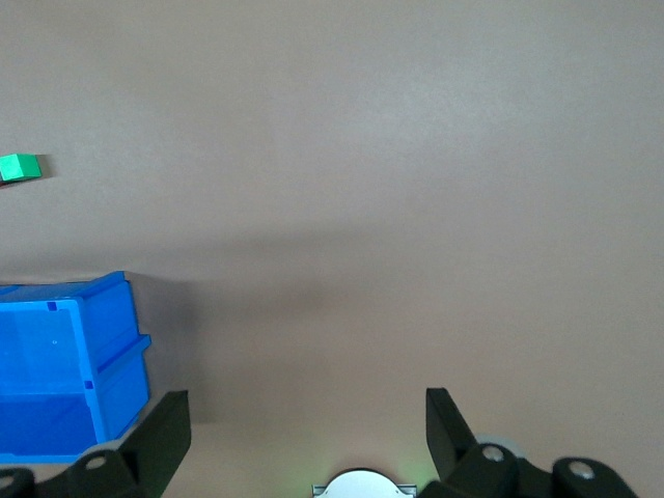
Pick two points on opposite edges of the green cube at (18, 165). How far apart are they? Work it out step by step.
True size ≈ 3.9 cm
Opposite edges: (17, 153), (21, 180)
Size in the image = √((21 − 17)² + (180 − 153)²) = 27 px
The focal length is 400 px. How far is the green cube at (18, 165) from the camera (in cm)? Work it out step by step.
Depth = focal length × true size / size in the image = 400 × 3.9 / 27 = 57.8 cm
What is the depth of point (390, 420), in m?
0.687
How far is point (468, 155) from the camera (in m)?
0.581
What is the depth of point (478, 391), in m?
0.660
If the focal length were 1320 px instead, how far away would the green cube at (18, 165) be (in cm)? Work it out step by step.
Depth = focal length × true size / size in the image = 1320 × 3.9 / 27 = 190.7 cm
